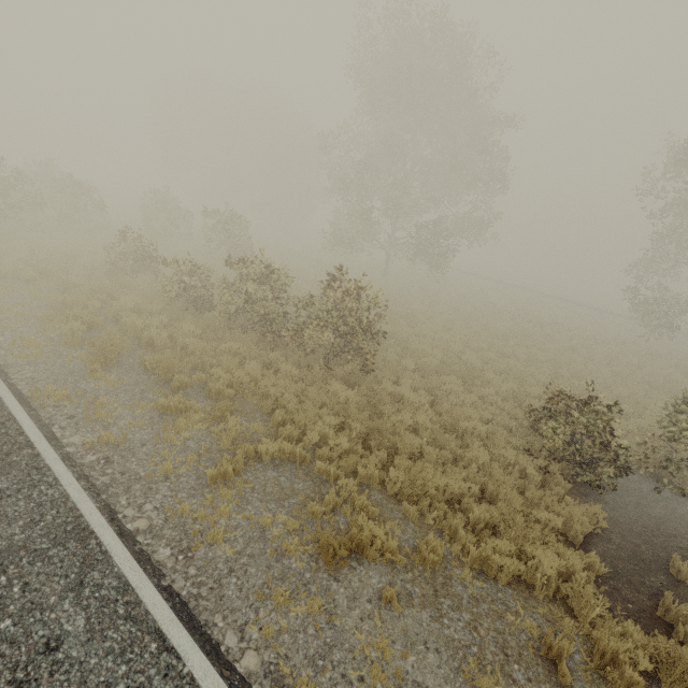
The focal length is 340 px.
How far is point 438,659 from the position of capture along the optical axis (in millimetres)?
4066

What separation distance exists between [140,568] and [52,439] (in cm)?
316

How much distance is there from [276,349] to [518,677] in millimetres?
9144

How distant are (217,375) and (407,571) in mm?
6071

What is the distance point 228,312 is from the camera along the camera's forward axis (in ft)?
41.2

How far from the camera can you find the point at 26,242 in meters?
15.3

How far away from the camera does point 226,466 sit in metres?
5.80

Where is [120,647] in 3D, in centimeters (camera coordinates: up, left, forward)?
(-303, 223, 344)

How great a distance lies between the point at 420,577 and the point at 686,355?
93.3ft

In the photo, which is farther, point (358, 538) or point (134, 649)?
point (358, 538)

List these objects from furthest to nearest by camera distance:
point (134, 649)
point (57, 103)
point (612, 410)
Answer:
point (57, 103) → point (612, 410) → point (134, 649)

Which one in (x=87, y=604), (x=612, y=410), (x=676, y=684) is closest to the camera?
(x=87, y=604)

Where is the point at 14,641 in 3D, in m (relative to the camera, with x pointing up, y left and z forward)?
(-2.85, 3.16, 3.30)

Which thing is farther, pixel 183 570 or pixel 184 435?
pixel 184 435

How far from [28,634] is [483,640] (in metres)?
5.04

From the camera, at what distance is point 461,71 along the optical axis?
22.1 meters

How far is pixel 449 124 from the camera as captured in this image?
25.1 meters

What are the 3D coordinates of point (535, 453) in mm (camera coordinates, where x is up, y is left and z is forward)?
(-2753, -4842, 8680)

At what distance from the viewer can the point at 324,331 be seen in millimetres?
9914

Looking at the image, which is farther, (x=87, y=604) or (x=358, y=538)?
(x=358, y=538)

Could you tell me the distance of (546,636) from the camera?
4.31 meters

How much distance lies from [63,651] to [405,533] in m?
4.39
